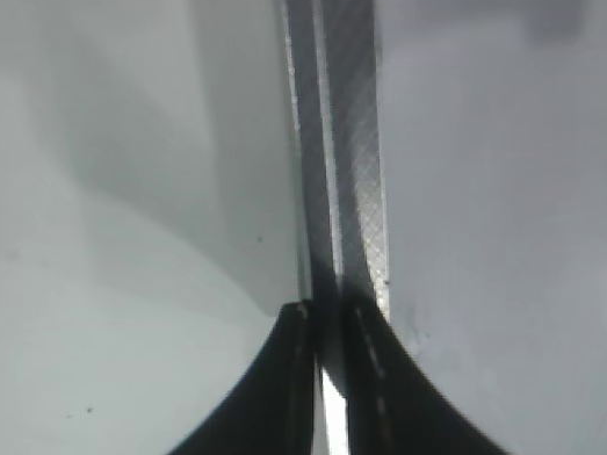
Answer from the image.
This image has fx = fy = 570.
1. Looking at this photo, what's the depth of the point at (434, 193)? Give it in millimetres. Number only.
126
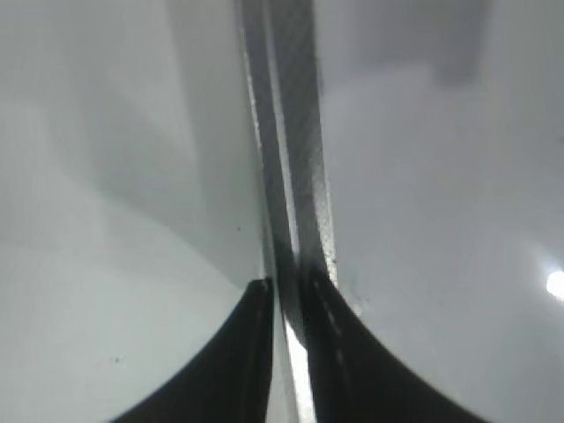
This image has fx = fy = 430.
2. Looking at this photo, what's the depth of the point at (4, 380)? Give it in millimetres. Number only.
139
